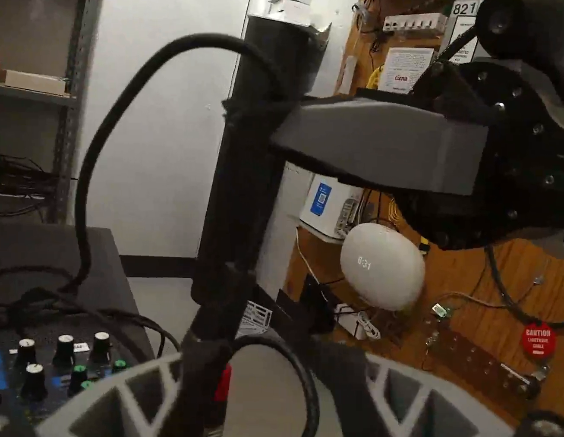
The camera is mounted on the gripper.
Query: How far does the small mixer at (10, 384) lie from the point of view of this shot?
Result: around 22.9 centimeters
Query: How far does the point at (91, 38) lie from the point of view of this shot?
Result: around 132.2 centimeters
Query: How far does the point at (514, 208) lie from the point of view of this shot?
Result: around 15.4 centimeters
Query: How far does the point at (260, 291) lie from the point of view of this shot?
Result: around 191.4 centimeters
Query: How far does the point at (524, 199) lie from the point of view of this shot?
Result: around 14.7 centimeters
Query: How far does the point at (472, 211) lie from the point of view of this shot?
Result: around 15.5 centimeters
